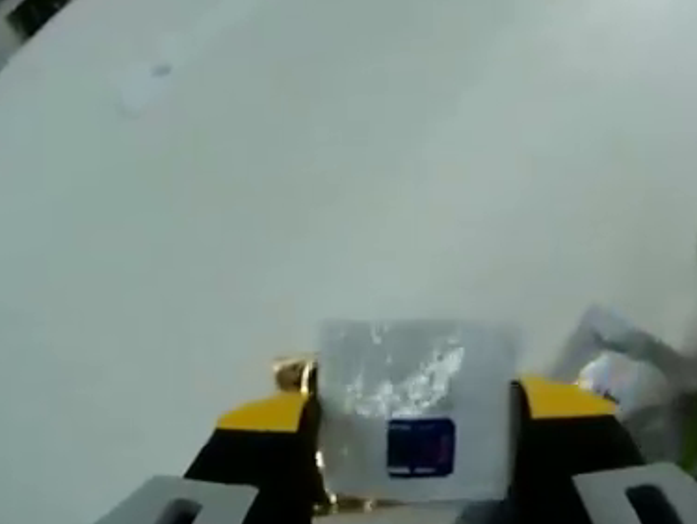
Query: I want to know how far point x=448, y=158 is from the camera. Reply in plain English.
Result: Roughly 0.172 meters.
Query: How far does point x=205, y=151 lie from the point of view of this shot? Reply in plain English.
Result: Its depth is about 0.209 meters.
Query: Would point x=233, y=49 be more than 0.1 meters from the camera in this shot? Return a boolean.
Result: True
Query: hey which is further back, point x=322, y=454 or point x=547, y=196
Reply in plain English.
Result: Point x=547, y=196 is further.
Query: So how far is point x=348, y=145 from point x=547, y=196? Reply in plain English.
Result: Roughly 0.097 meters in a straight line.
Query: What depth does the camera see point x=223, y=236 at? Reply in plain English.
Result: Its depth is about 0.182 meters.
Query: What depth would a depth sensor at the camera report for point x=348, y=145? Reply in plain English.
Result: Roughly 0.188 meters from the viewpoint.
